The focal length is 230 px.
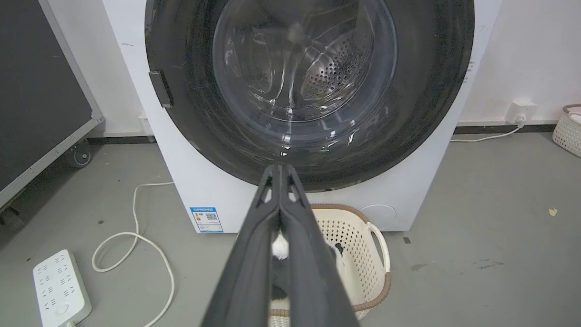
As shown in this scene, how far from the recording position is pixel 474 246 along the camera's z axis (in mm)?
640

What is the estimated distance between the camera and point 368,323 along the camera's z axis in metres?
0.506

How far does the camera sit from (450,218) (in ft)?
2.353

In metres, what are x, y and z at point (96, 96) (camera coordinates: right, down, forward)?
(-0.879, -0.303, 1.002)

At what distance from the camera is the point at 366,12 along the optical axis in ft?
1.152

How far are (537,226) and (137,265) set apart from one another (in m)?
1.171

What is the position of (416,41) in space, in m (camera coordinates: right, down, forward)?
(0.185, -0.179, 0.334)

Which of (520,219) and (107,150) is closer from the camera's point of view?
(520,219)

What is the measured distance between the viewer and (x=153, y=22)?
0.317 meters

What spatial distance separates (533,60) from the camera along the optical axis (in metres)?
0.861

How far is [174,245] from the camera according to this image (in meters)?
0.679

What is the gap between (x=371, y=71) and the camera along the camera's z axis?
1.365 feet

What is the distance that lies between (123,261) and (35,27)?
88.0 cm

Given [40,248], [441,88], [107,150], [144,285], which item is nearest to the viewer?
[441,88]

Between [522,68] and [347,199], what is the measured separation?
3.176 ft

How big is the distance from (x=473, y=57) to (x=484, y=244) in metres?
0.542

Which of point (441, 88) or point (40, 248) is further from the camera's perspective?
point (40, 248)

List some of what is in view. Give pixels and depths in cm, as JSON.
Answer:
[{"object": "power strip", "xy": [60, 290], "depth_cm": 55.5}]
